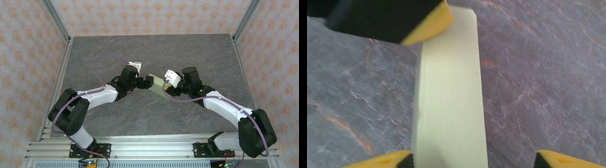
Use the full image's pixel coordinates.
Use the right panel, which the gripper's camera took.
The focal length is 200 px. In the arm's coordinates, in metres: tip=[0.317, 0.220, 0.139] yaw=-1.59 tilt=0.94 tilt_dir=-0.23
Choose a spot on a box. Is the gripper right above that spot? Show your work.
Box: pixel (448, 116)
Where the gripper would land: (462, 163)
Offset right in the image ≈ -0.010 m
Offset up in the image ≈ 0.027 m
Image right, in the arm's axes = (cos(yaw), sin(yaw)) = (cos(-1.59), sin(-1.59)) = (-0.019, -1.000)
Image up, in the arm's axes = (-sin(yaw), cos(yaw)) = (1.000, -0.019)
Move = offset right · image right + offset up · image up = -0.010 · (-0.019, -1.000) + 0.027 · (1.000, -0.019) = (0.027, 0.009) m
Goal = tip + move = (0.317, 0.220) + (0.027, 0.009) = (0.344, 0.229) m
Length of the move = √(0.027² + 0.009²) = 0.028 m
Lined up (within 0.02 m)? 0.028 ≥ 0.02, so no
